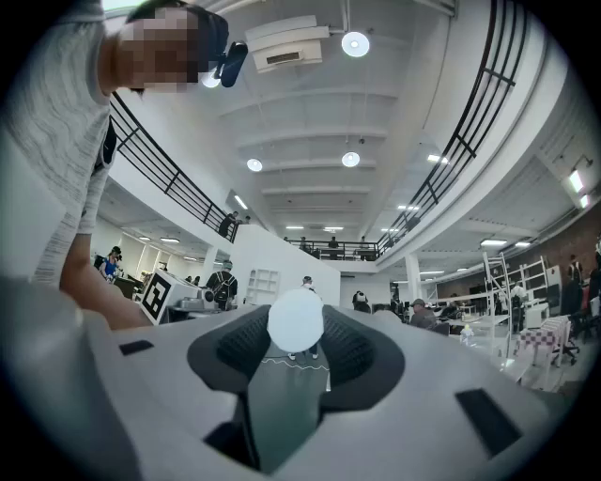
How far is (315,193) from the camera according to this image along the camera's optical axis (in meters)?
7.014

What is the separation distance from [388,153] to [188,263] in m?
11.803

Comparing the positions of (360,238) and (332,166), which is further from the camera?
(360,238)

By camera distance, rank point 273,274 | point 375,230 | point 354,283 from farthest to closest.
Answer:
point 375,230, point 354,283, point 273,274

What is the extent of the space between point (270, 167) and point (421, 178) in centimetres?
684.9

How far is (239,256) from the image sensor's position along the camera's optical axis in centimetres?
494.1

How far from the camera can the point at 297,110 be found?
11.999 feet

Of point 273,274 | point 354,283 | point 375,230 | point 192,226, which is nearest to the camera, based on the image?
point 192,226

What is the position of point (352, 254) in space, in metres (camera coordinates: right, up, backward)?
(2.553, -0.831, -6.454)

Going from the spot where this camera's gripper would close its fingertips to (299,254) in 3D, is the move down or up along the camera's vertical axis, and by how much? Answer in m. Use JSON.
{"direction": "down", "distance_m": 0.535}

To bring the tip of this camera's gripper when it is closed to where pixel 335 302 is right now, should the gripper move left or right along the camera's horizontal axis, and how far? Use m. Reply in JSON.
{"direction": "right", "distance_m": 1.127}

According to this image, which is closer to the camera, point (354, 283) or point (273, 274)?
point (273, 274)

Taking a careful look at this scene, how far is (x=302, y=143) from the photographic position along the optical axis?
4.820 meters

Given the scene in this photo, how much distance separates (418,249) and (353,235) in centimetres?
665.4

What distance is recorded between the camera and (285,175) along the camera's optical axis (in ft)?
20.872

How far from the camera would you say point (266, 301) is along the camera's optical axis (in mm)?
4130

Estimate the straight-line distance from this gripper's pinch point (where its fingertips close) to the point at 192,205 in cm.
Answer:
473.2

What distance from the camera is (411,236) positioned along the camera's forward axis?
2929mm

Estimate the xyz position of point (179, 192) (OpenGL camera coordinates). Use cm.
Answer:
(-324.2, 121.3, -306.8)

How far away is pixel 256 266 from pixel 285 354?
295.8cm

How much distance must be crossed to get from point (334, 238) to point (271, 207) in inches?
186.42

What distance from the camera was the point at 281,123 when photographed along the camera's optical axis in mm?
4111

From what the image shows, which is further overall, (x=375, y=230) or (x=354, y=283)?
(x=375, y=230)

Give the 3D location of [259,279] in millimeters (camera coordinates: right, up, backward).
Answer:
(-1297, -1408, -4437)

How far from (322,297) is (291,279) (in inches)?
44.06

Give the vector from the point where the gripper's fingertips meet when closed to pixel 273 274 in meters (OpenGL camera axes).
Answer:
(-0.817, -1.185, -4.344)

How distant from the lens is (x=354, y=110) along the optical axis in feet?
11.126
